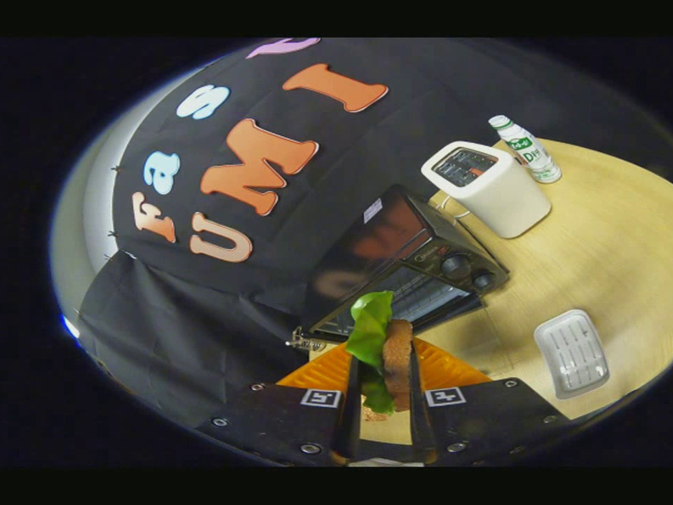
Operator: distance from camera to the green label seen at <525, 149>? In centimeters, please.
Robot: The estimated depth of the green label seen at <525, 149> from the camera is 24.9 cm.
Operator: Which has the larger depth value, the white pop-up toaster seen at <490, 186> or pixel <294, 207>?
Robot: Out of the white pop-up toaster seen at <490, 186> and pixel <294, 207>, the one further from the camera is pixel <294, 207>.
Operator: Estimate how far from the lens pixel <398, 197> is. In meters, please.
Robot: The range from the camera to pixel <398, 197> is 0.357 m.
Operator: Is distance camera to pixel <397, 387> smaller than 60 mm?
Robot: No
